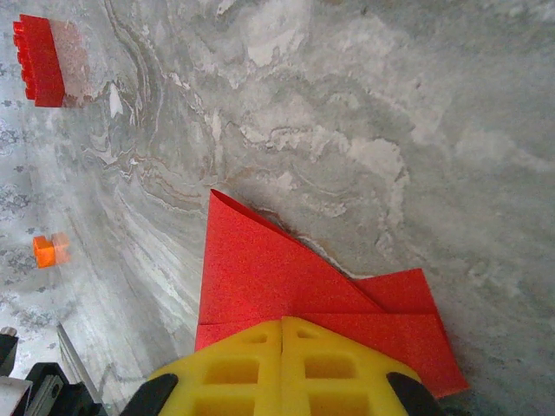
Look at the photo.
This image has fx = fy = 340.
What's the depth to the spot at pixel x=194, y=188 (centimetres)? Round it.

Around 13 cm.

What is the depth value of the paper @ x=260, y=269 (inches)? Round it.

Somewhere near 4 in.

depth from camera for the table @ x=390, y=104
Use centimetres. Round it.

The camera is 6 cm from the table @ x=390, y=104.

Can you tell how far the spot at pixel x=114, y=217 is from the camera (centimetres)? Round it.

Its depth is about 22 cm.

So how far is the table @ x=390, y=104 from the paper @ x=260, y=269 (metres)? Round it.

Roughly 0.06 m in a straight line.

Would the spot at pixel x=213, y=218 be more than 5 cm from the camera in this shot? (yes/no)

Yes.

